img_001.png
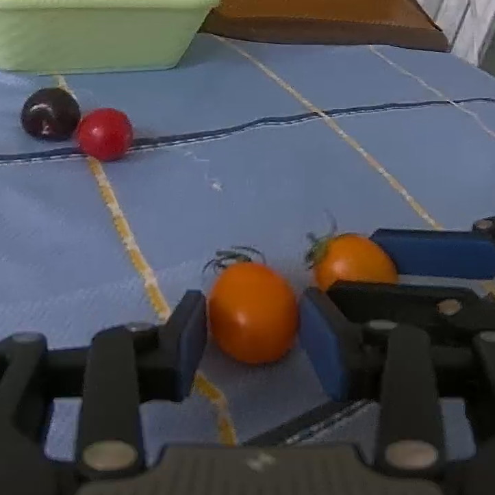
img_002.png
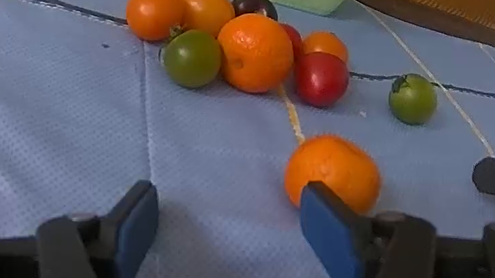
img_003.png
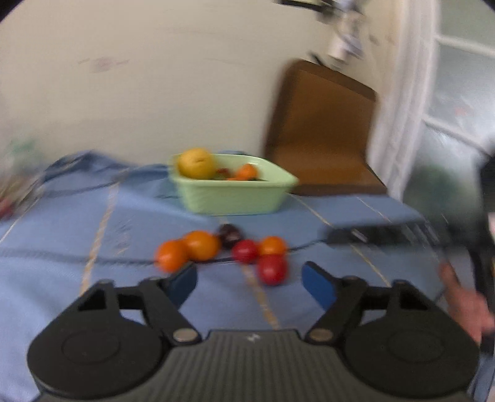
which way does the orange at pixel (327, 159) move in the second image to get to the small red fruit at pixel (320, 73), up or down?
Up.

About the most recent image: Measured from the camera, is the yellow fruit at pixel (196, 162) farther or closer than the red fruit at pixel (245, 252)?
Farther.

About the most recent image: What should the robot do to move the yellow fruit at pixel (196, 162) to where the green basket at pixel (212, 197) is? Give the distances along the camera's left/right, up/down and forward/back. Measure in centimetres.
Right: 3.9 centimetres, down: 6.0 centimetres, back: 6.9 centimetres.

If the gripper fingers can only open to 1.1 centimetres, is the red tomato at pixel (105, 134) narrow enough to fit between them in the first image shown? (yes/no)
No.

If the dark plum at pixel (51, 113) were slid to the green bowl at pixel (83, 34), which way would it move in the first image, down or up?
Up.

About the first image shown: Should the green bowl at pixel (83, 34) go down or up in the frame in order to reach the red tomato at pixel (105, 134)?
Down.

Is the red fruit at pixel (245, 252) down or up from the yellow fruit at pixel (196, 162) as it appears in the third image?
Down.

